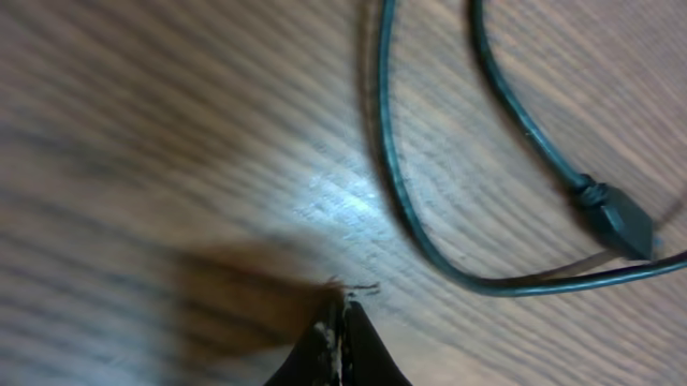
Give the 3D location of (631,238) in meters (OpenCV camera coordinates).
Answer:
(0.095, 0.015, 0.115)

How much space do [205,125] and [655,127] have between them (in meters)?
0.153

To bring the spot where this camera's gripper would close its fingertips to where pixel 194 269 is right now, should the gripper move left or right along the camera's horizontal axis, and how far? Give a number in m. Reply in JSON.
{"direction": "left", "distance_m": 0.037}

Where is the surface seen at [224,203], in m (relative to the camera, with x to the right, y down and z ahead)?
(-0.031, 0.002, 0.089)

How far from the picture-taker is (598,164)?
12.0 centimetres

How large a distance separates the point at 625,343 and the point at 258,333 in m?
0.137

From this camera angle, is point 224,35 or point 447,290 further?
point 447,290

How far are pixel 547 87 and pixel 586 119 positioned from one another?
1.9cm

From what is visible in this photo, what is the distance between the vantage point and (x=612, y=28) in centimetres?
11.6

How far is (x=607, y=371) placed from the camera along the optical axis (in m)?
0.131

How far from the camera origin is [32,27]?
0.248 ft

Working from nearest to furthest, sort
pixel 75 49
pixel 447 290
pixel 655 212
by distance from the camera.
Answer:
1. pixel 75 49
2. pixel 447 290
3. pixel 655 212

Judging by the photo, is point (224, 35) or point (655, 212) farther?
point (655, 212)

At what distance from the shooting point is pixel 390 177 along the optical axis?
99 millimetres

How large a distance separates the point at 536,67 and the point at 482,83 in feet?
0.068

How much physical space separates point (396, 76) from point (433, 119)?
1.6 cm

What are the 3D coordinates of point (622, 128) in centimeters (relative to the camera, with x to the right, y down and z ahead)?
(9.8, -2.3, 12.1)

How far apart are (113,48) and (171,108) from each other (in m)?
0.018

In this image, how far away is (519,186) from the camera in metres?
0.112

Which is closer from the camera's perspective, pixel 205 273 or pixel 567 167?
pixel 205 273

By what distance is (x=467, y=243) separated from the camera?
109 millimetres

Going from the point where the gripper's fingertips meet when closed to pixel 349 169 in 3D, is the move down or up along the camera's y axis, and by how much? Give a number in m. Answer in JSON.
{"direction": "up", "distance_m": 0.040}

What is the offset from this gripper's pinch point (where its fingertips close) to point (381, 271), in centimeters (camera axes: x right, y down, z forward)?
(1.2, -1.1, 0.7)

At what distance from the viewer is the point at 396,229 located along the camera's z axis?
0.335ft

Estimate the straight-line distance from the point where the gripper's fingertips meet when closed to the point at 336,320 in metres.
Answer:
0.002

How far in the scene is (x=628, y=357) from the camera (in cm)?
13.3

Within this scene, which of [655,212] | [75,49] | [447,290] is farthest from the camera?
[655,212]
